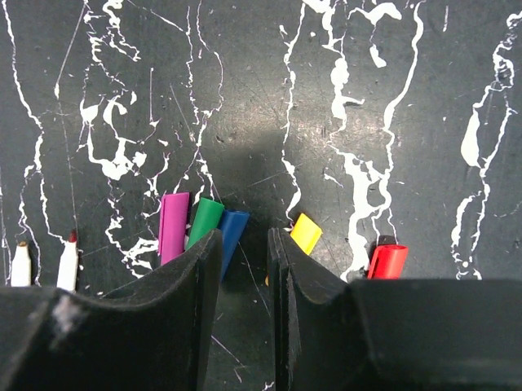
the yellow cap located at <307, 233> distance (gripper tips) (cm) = 3.2
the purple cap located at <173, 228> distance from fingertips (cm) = 3.8
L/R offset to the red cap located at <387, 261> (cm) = right: 7.2
